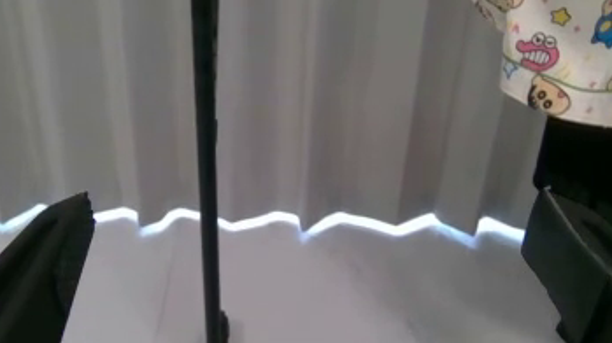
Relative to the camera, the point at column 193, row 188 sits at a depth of 1.48 metres.
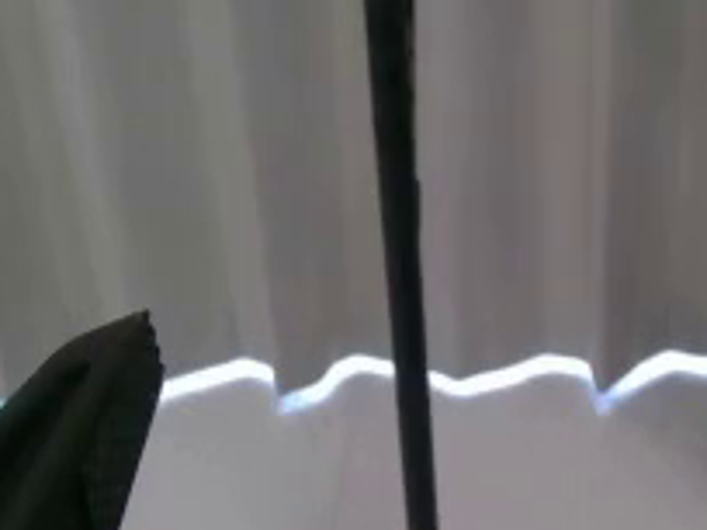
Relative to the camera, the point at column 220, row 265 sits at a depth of 1.51 metres.
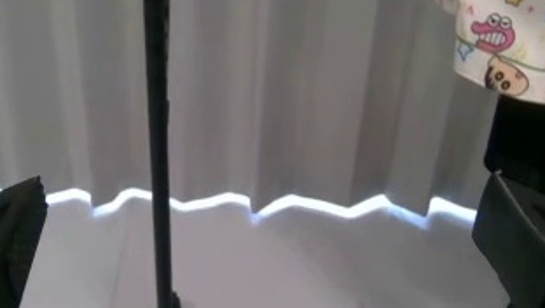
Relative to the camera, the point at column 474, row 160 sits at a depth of 1.55 metres.
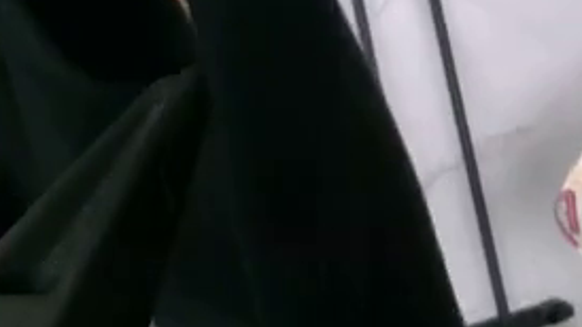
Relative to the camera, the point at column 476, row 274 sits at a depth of 1.19 metres.
